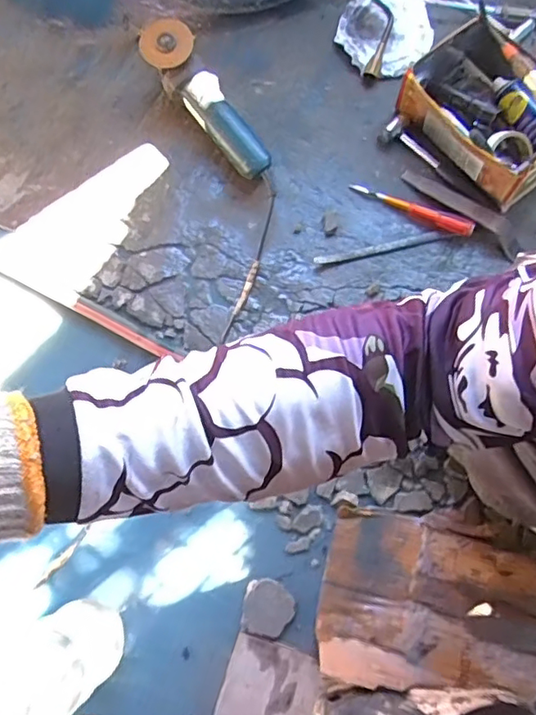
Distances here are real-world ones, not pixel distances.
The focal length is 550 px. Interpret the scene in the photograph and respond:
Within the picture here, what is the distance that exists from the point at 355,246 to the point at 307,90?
30.9 centimetres

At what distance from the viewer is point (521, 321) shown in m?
0.261

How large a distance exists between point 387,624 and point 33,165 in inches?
33.36

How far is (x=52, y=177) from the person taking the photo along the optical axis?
0.884m

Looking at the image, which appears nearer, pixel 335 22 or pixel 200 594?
pixel 200 594

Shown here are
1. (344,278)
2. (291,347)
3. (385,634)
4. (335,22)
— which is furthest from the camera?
(335,22)

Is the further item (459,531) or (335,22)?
(335,22)

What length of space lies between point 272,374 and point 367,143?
71.4 centimetres

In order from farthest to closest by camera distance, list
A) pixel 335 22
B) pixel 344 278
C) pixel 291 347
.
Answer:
pixel 335 22 > pixel 344 278 > pixel 291 347

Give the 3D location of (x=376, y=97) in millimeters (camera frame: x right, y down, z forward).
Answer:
(186, -442, 892)

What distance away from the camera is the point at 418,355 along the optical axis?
29.1 centimetres

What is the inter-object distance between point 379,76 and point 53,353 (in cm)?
69.7

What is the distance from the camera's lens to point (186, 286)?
82.9cm

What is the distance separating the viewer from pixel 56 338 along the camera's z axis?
84.2 cm

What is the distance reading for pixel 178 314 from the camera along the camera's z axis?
82.0cm

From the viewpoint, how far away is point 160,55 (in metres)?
0.823

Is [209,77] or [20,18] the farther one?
[20,18]

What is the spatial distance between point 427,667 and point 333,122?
79.8 centimetres

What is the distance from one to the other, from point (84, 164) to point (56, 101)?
0.140m

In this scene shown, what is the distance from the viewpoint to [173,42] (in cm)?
81.8

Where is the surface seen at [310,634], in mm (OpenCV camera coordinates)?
(55, 339, 712)

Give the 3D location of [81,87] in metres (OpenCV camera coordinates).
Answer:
(-0.312, -0.455, 0.906)

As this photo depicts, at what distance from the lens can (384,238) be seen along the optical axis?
2.736 feet
